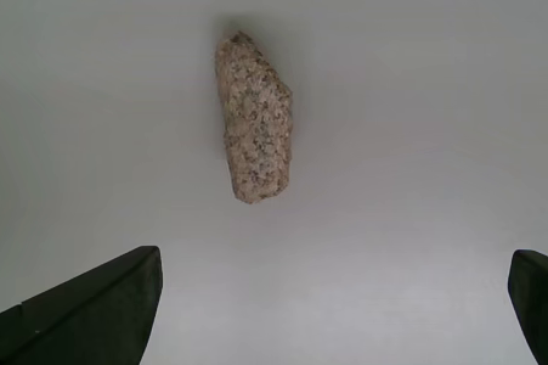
Based on the photo, the length of the rock is estimated at 7 cm.
Judging by eye, the rock is 19 cm from the camera.
